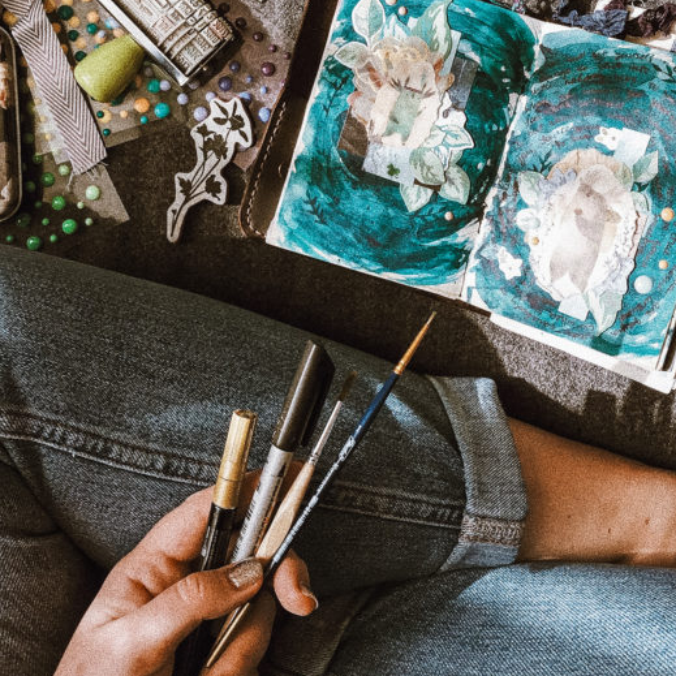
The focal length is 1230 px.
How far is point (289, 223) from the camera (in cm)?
61.3
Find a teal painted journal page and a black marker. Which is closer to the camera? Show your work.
Teal painted journal page: at (605, 193), depth ≈ 58.7 cm
Black marker: at (214, 552), depth ≈ 47.7 cm
Comparison: 47.7 < 58.7
Answer: black marker
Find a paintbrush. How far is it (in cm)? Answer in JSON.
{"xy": [311, 504], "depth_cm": 47.2}
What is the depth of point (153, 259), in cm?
64.5
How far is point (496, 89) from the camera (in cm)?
60.2
